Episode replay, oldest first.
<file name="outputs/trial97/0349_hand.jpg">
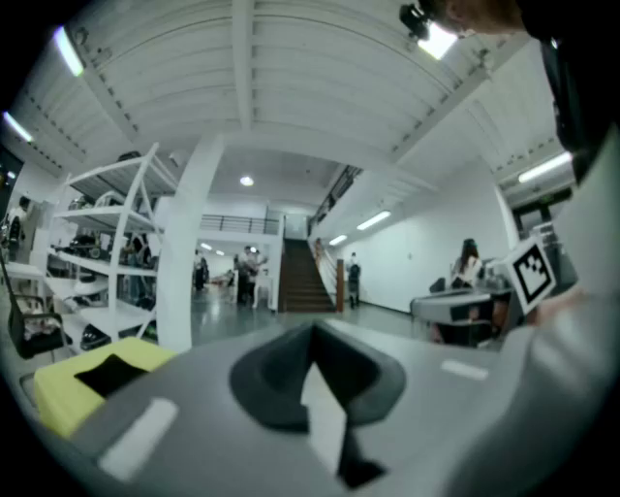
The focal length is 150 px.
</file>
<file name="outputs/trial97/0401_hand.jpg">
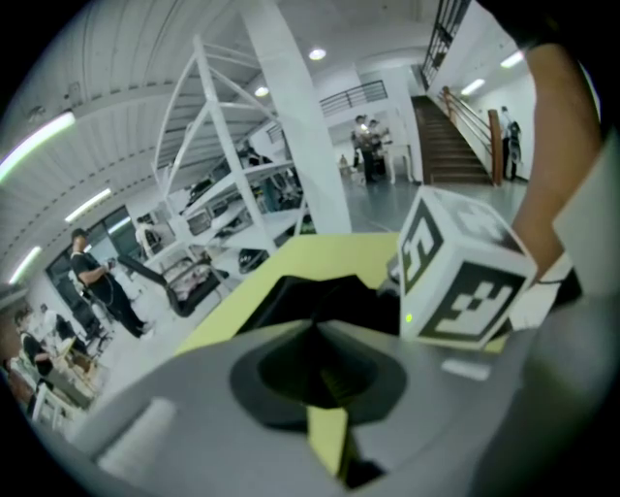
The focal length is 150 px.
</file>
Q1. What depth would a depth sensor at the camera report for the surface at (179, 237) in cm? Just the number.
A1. 361

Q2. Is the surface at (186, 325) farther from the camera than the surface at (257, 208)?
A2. Yes.

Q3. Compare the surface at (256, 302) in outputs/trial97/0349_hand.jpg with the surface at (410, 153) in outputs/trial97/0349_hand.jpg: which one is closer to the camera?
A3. surface at (410, 153) in outputs/trial97/0349_hand.jpg

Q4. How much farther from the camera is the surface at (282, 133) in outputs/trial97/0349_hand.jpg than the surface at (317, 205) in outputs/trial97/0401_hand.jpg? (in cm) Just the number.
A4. 39

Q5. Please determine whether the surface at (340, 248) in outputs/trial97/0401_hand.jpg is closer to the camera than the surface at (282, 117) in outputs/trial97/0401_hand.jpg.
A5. Yes.

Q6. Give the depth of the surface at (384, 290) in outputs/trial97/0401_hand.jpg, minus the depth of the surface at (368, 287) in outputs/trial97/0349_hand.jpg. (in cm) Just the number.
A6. -412

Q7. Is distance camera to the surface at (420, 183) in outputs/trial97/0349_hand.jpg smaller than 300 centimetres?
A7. Yes.

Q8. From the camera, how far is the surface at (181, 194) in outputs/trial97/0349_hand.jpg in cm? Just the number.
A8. 106

